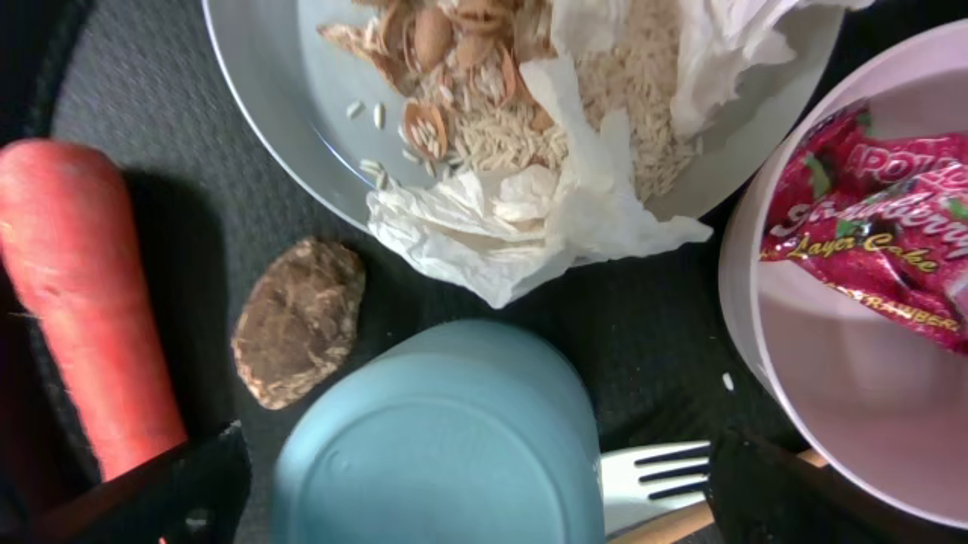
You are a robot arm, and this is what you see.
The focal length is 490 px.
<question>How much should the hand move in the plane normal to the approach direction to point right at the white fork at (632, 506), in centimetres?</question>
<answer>5.0 to the right, 6.5 down</answer>
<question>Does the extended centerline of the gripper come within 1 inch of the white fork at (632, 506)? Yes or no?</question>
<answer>no</answer>
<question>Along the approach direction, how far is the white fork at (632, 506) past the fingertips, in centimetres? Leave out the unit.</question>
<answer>4.2</answer>
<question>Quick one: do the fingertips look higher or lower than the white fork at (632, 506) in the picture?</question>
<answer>higher</answer>
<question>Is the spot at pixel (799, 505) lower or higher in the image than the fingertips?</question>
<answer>lower</answer>
